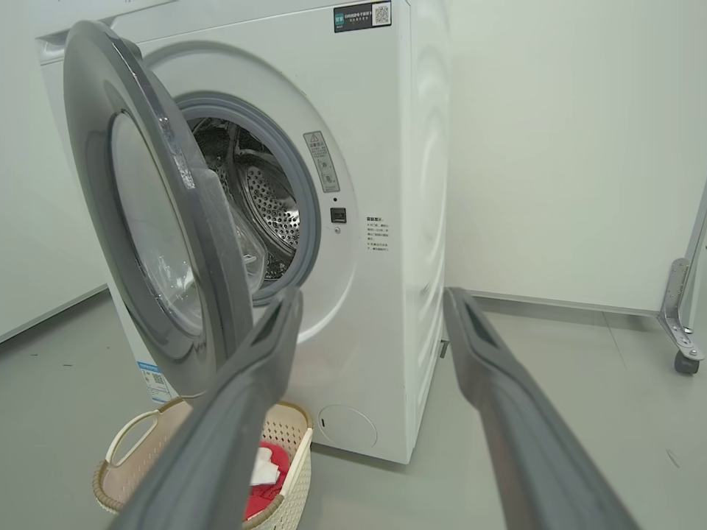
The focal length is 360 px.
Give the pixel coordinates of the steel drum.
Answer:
(263, 199)

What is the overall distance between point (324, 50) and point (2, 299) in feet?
3.838

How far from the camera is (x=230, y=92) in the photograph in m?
0.471

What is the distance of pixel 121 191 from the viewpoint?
569mm

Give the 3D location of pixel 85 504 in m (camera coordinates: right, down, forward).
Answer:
(-0.447, 0.398, 0.558)

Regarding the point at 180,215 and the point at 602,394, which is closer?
the point at 180,215

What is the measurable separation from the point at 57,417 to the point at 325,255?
2.548 feet

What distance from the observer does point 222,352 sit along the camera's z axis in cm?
31.2

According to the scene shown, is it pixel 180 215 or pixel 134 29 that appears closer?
pixel 180 215

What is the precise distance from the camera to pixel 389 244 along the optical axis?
17.70 inches

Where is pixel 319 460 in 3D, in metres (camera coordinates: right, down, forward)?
(-0.062, 0.347, 0.614)

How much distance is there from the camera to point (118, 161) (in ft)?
1.751

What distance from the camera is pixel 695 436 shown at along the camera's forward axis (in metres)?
0.574

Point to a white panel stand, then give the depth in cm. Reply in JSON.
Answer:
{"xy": [686, 354], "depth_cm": 73.0}

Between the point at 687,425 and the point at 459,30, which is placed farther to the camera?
the point at 459,30

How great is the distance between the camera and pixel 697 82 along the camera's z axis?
76.4cm

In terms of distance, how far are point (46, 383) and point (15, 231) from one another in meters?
0.460

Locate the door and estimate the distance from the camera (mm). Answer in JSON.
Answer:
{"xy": [210, 242], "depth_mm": 279}

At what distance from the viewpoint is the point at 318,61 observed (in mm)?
425

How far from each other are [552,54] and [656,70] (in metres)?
0.219
